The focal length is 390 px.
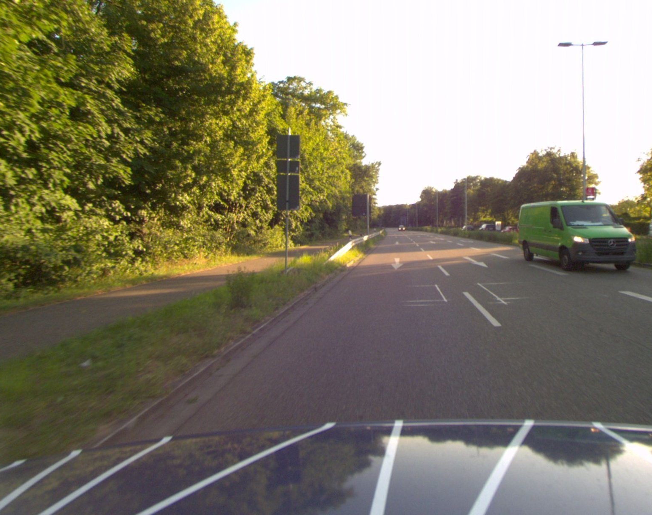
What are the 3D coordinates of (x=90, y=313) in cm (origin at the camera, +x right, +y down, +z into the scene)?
(-418, 98, 824)

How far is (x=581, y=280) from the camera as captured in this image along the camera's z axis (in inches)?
387

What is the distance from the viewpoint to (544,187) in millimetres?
50938

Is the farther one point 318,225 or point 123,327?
point 318,225

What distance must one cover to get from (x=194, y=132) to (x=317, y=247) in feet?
53.1

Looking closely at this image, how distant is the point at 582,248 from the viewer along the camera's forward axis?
10996mm

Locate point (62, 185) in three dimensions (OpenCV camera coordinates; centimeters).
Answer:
(-586, -171, 1013)

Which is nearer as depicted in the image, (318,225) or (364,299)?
(364,299)

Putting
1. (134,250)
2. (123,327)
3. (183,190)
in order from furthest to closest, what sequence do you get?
1. (183,190)
2. (134,250)
3. (123,327)

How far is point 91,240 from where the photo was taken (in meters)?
11.0

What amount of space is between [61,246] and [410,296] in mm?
8310

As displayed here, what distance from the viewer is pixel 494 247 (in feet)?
80.5

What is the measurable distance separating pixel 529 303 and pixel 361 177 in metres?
59.9

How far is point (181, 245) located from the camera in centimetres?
1506

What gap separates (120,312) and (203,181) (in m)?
6.02

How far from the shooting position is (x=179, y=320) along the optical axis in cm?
683

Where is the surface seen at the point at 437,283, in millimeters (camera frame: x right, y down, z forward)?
(3283, 735, 10774)

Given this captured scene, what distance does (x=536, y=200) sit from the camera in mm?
51016

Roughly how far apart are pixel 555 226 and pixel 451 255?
8.15m

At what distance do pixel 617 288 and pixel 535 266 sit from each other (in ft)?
16.9

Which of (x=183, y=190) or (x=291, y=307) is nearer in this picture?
(x=291, y=307)

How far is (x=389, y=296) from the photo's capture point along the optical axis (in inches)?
359

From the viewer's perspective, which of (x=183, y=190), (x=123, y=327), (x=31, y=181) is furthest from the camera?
(x=183, y=190)
